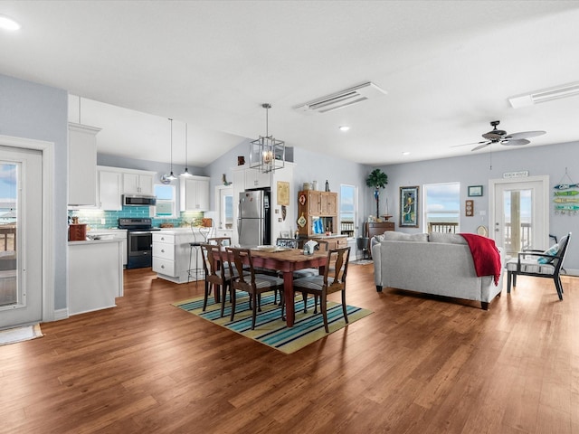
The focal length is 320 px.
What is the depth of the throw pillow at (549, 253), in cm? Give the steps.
Edge pixels: (538, 263), (558, 243)
True span ≈ 40.6 cm
Span in pixels = sqrt((558 - 538)^2 + (263 - 243)^2) = 28 px
Depth = focal length * true span / span in pixels = 320 * 40.6 / 28 = 464.0 cm
